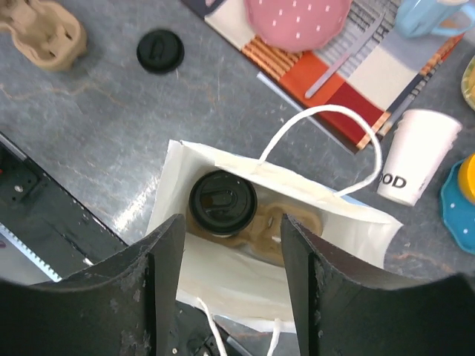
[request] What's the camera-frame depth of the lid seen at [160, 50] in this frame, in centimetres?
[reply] 53.2
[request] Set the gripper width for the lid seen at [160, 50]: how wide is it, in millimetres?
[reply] 85
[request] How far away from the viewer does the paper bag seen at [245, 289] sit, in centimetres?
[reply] 33.5
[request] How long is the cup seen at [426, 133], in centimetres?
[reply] 15.1
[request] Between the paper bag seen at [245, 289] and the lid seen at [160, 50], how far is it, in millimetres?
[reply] 441
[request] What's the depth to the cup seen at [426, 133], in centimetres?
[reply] 44.8
